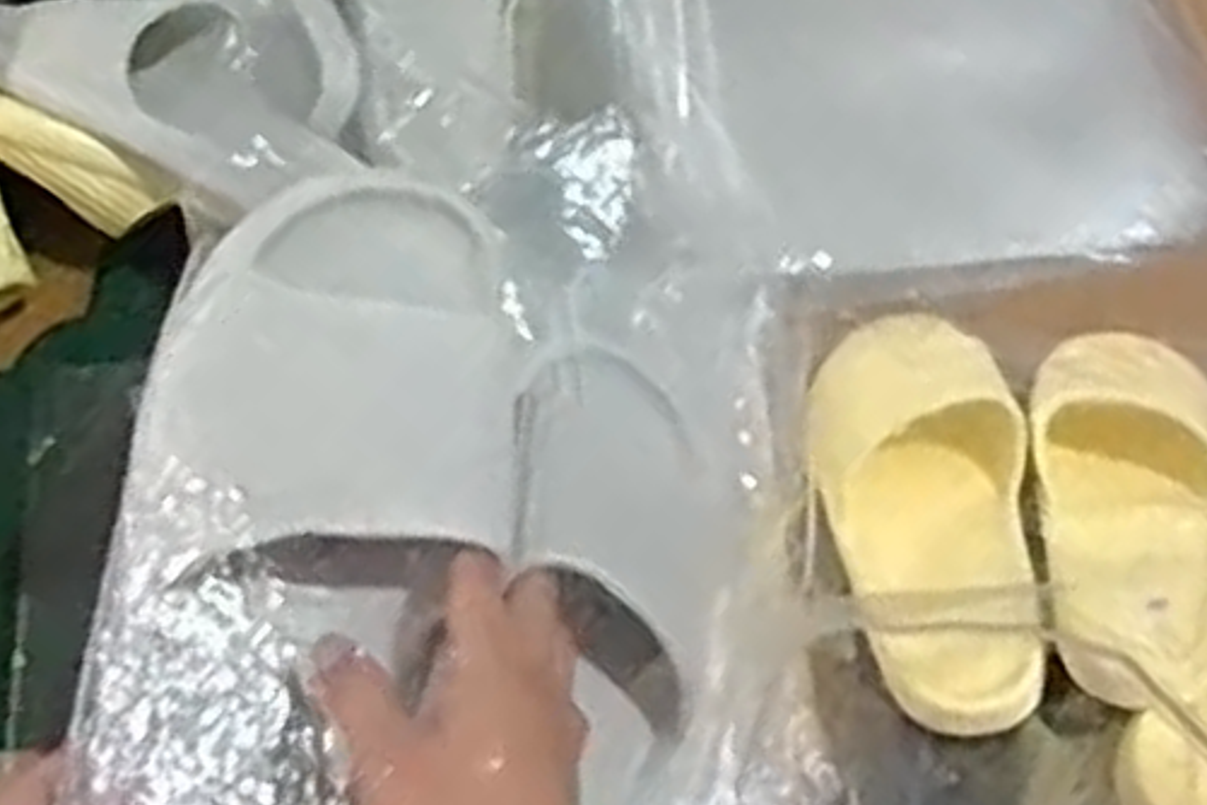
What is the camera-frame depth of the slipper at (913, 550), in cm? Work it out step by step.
Opposite edges: (904, 312), (943, 735)
True size across the view ≈ 21.2 cm
Apparent size = √((943 − 904)² + (735 − 312)²) = 425 px
Focal length ≈ 1520 px
Distance from the camera = focal length × true size / apparent size = 1520 × 21.2 / 425 = 75.8 cm
